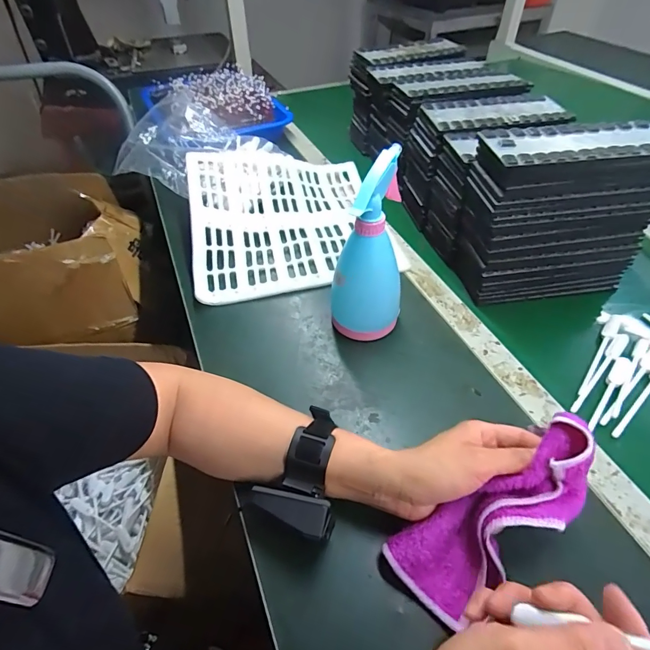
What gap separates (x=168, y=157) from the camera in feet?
2.408

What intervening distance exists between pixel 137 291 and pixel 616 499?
829 millimetres

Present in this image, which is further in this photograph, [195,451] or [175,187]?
[175,187]

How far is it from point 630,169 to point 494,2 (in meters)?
1.936

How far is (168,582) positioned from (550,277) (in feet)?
1.964

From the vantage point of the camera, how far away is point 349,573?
0.328m

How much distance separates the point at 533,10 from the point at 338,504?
7.903 feet

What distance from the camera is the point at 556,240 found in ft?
1.555

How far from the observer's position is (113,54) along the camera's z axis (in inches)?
47.65

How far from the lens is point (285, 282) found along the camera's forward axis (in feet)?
1.822

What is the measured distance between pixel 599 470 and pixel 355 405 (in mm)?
238

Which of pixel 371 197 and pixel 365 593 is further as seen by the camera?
pixel 371 197

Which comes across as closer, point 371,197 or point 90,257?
point 371,197

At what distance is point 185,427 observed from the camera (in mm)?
358

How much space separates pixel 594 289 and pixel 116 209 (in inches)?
34.45

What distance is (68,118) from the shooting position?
3.792ft

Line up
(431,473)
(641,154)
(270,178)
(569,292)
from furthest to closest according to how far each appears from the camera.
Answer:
(270,178), (569,292), (641,154), (431,473)

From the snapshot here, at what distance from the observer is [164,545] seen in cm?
48.9

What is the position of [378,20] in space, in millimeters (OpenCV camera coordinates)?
(274, -1575, 2077)

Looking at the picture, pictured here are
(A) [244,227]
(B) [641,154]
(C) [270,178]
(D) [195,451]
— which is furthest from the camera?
(C) [270,178]

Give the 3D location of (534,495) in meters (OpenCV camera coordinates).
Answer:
(0.159, 0.130, 0.305)

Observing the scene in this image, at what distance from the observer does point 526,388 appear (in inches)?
17.29

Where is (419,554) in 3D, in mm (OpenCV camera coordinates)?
(73, 178, 311)
